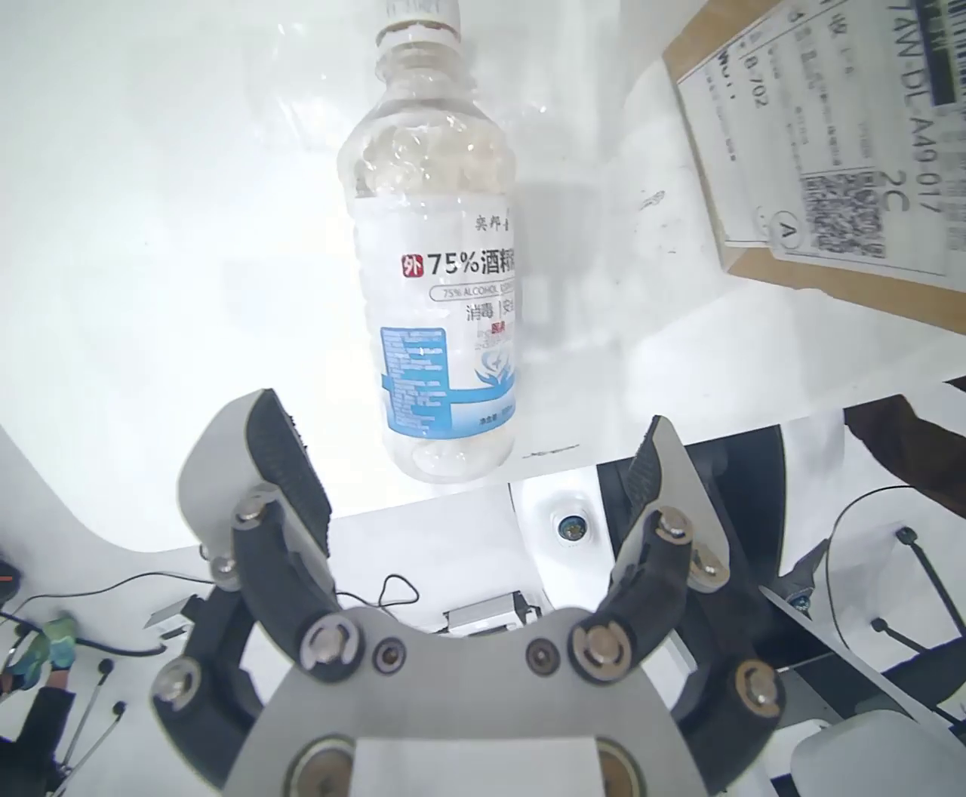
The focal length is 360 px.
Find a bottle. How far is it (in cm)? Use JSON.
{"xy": [429, 189], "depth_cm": 11.6}
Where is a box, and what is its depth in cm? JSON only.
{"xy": [844, 293], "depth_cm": 12.0}
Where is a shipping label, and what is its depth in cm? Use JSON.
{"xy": [836, 129], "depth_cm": 9.1}
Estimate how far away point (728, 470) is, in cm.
65.5
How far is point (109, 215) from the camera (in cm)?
16.2
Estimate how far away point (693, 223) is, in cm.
17.5
